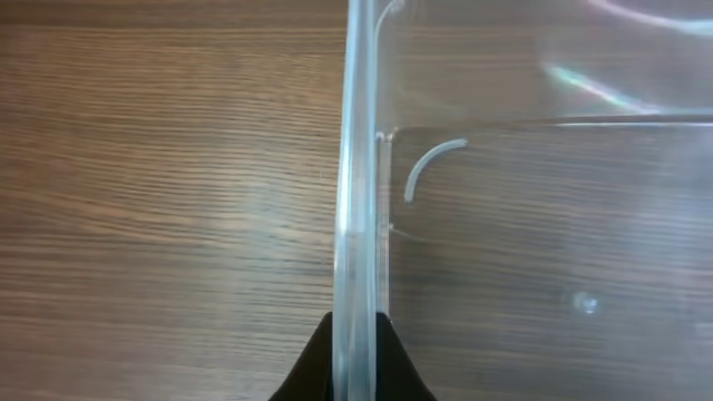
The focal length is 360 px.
The spot at [580, 214] has a depth from the camera of 16 centimeters.
Measured point to point, the spot at [472, 379] and the spot at [227, 312] are 11 centimeters apart.
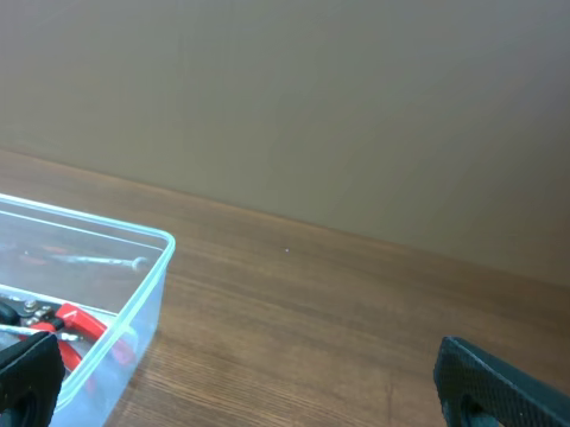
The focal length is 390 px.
The spot at [425, 201] has a depth from the camera of 61 centimeters.
Measured point to point, the spot at [551, 376] and the spot at [329, 294] are 24 centimeters apart.
